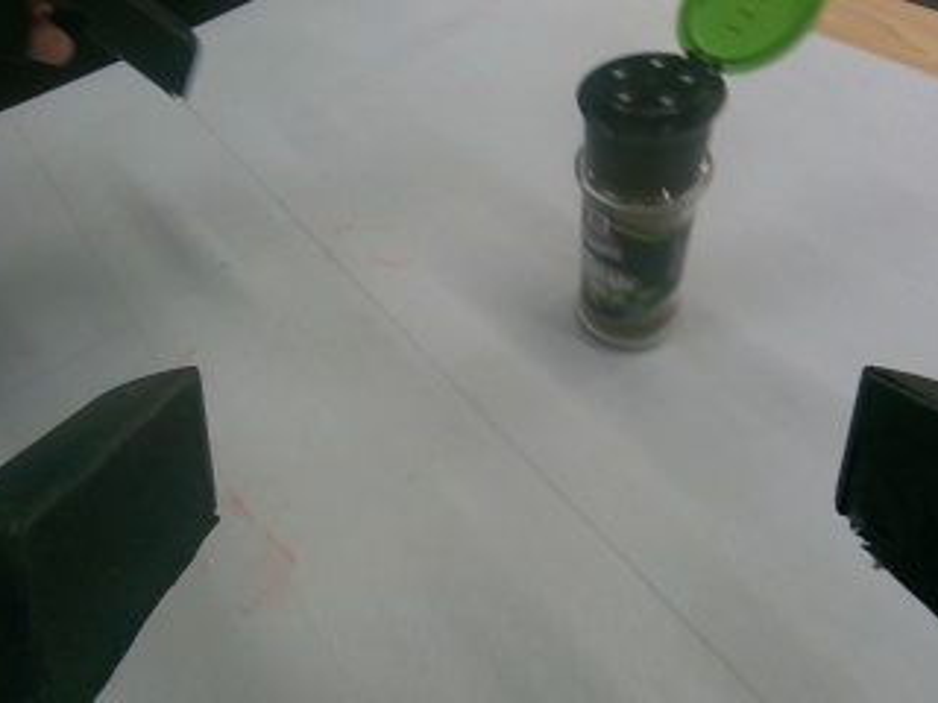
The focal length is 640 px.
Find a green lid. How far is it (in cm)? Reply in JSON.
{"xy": [737, 33], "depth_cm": 18.4}
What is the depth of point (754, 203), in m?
0.292
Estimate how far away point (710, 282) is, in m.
0.269
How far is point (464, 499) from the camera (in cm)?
22.7
